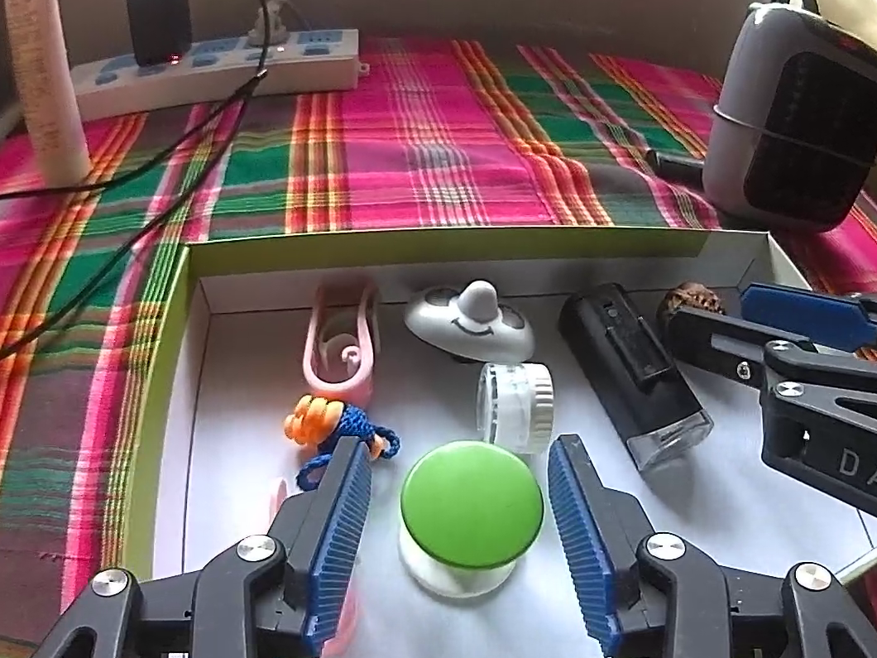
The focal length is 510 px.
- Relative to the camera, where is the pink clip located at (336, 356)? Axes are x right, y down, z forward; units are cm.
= -3.7, 1.1, 15.4
